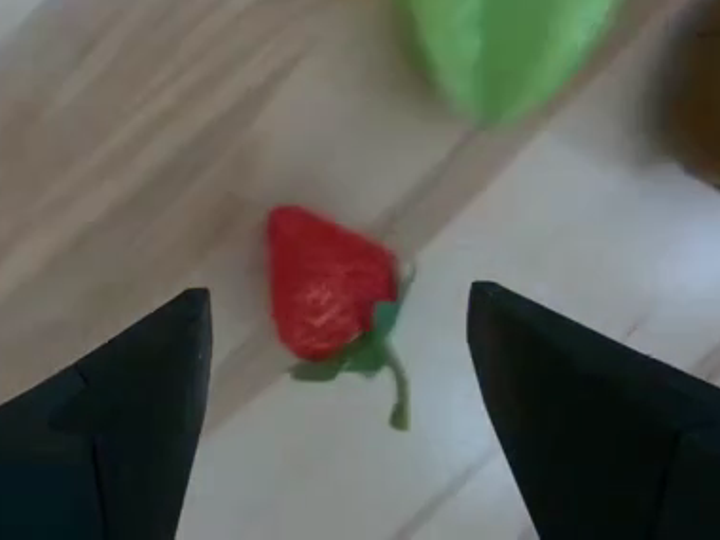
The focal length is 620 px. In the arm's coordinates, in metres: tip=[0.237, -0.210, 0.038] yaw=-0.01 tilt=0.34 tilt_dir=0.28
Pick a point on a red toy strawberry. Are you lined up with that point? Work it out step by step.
Red toy strawberry: pixel (336, 287)
Where the gripper would land: (299, 275)
Gap right in the picture ≈ 0.007 m
Gap up in the picture ≈ -0.002 m
Picture right, in the arm's axes = (cos(yaw), sin(yaw)) = (cos(-0.01), sin(-0.01)) = (1.000, -0.010)
Picture up, in the arm's axes = (-sin(yaw), cos(yaw)) = (0.010, 1.000)
Move = gap right × picture right + gap up × picture up = 0.007 × (1.000, -0.010) + (-0.002) × (0.010, 1.000) = (0.007, -0.002) m
Target = tip + move = (0.237, -0.210) + (0.007, -0.002) = (0.244, -0.212) m
Distance to move = √(0.007² + (-0.002)²) = 0.007 m
Lined up (within 0.02 m)? 0.007 < 0.02, so yes
